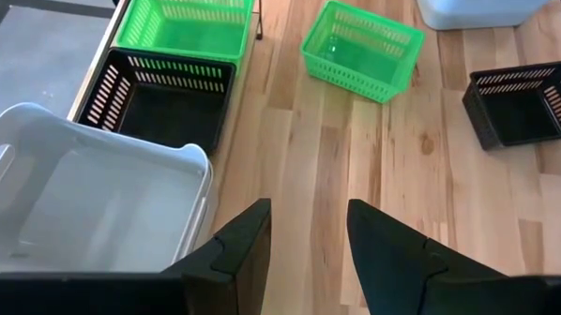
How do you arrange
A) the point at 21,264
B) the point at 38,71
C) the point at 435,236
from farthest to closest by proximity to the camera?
the point at 38,71
the point at 435,236
the point at 21,264

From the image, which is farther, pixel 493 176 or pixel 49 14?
pixel 49 14

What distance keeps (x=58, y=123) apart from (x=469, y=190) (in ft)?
1.661

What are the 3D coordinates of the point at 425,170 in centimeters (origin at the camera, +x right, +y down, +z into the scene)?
(20.0, 1.8, 41.2)

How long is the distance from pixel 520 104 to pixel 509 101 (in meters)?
0.016

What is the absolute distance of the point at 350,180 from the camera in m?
0.406

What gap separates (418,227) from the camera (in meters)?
0.384

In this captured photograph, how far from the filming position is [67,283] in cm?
3.4

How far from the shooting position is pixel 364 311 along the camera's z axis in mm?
349

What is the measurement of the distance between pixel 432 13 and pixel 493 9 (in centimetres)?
9.2

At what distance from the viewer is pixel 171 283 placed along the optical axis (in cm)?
3.5

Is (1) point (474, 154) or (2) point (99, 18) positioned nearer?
(1) point (474, 154)

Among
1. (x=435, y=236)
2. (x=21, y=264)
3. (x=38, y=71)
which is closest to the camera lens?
(x=21, y=264)

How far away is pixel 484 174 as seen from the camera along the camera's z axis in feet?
1.347

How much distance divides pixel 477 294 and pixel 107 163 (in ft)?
1.283

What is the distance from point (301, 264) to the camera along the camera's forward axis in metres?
0.367

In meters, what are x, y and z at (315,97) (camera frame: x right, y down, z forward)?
(0.053, -0.090, 0.453)

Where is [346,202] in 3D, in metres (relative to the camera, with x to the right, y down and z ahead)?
(0.087, 0.058, 0.396)

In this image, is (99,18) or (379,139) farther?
(99,18)

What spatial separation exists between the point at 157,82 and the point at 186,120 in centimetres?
7.7

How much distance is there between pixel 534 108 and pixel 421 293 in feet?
1.758

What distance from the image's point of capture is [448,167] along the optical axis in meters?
0.414

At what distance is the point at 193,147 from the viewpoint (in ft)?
0.920
